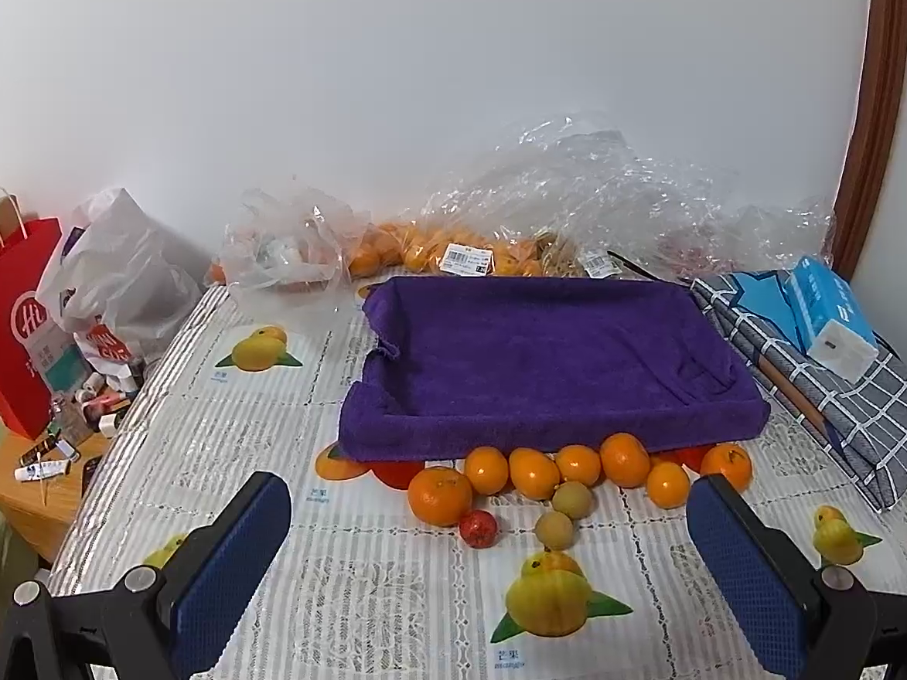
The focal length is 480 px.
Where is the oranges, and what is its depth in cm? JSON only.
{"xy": [537, 474], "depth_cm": 31.3}
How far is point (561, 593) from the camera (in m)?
0.260
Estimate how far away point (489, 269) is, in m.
0.544
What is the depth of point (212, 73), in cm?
48.4
